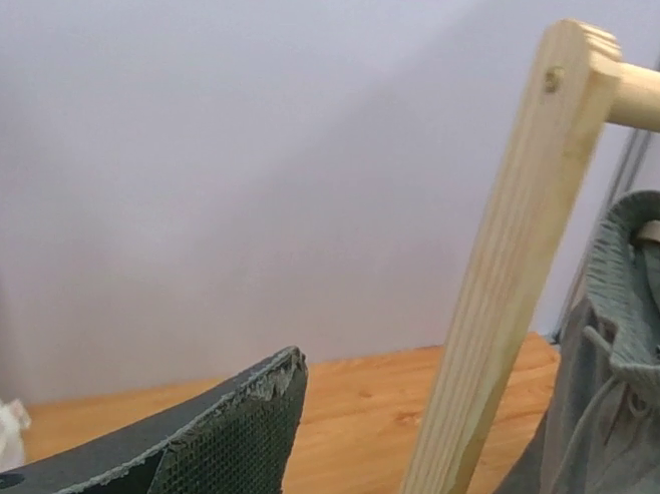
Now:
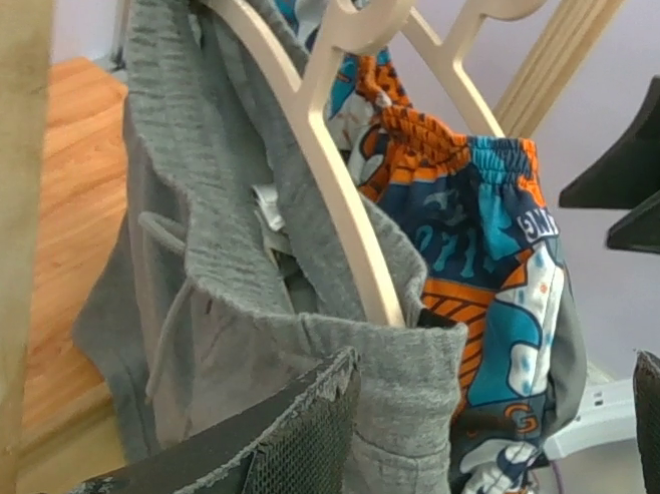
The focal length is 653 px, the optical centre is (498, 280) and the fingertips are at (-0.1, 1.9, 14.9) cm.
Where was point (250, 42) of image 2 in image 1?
out of view
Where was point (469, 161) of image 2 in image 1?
out of view
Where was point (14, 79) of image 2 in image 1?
[578, 152]
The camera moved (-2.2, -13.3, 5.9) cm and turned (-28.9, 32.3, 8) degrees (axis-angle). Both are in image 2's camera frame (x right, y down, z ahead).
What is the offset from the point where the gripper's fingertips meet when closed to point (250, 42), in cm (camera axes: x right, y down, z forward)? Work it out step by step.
In image 1: out of view, so can't triangulate
Depth ≈ 33.6 cm
Right of the camera ≈ -12.9 cm
Down from the camera ≈ -12.4 cm
From the fingertips = (right, down, depth) - fingertips = (-12.9, -12.4, 33.6) - (-0.1, 1.9, 14.9) = (-12.8, -14.3, 18.7) cm
Between the fingers? no
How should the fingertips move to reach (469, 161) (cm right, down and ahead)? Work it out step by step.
In image 1: out of view, so can't triangulate
Depth ≈ 37.3 cm
Right of the camera = (x - centre x) * depth / focal length = (469 - 498) * 37.3 / 653 = -1.7 cm
Down from the camera = (y - centre y) * depth / focal length = (161 - 280) * 37.3 / 653 = -6.8 cm
From the fingertips = (right, down, depth) - fingertips = (-1.7, -6.8, 37.3) - (-0.1, 1.9, 14.9) = (-1.6, -8.7, 22.4) cm
Between the fingers? no
